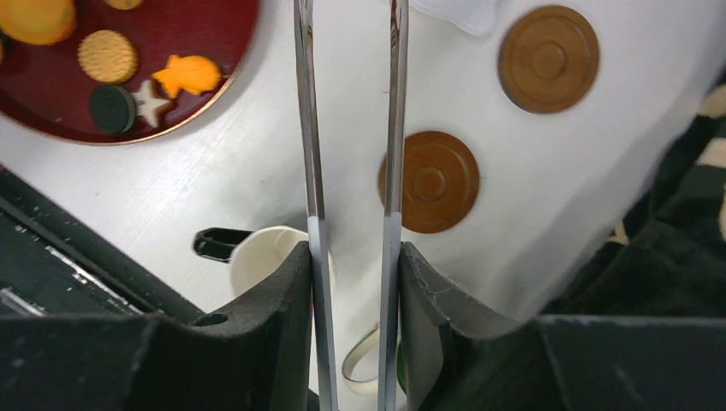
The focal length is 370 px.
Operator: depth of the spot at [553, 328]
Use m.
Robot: around 0.035 m
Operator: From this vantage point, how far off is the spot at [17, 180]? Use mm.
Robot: around 374 mm
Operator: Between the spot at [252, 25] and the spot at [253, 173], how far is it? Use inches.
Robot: around 5.6 in
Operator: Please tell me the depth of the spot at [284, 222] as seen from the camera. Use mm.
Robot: around 395 mm
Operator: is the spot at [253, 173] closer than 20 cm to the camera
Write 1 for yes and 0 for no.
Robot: 0
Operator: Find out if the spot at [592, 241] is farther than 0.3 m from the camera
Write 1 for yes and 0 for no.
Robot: 1
